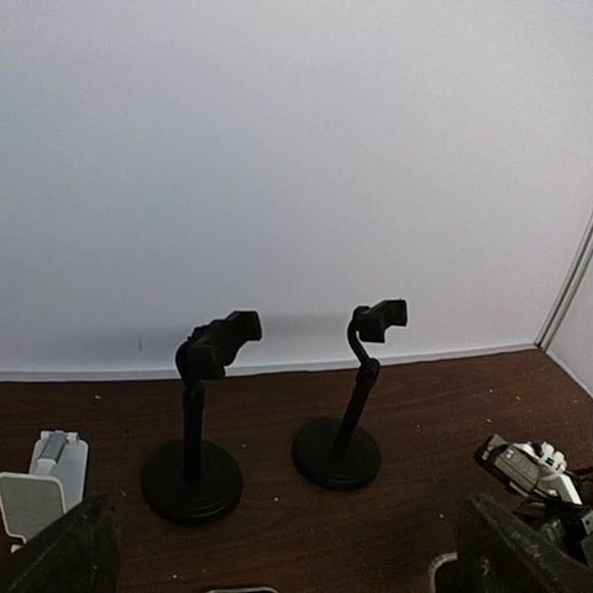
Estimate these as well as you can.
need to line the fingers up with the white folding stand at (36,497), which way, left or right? Left.
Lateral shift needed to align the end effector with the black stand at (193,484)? 10.1 centimetres left.
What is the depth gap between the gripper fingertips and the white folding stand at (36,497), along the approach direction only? Approximately 13.4 centimetres.
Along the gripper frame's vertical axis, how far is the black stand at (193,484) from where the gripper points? 25.2 centimetres down.
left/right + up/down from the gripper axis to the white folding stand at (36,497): 22.0 centimetres left and 18.4 centimetres down.
